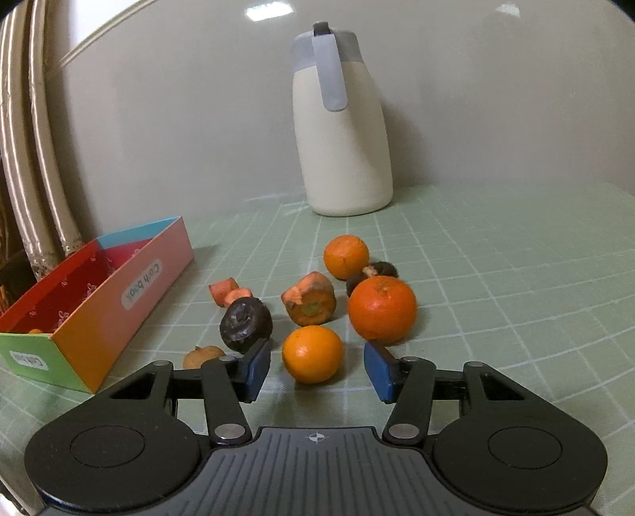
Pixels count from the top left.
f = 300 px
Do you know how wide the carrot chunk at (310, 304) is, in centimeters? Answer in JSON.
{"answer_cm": 3.6}
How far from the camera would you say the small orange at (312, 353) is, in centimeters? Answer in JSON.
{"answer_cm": 14.8}
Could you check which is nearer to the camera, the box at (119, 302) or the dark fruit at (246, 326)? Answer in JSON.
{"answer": "dark fruit"}
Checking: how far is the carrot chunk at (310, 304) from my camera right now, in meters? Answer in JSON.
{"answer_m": 0.192}
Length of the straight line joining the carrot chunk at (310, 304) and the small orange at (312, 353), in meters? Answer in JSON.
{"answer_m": 0.049}
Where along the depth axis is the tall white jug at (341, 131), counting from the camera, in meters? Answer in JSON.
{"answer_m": 0.334}
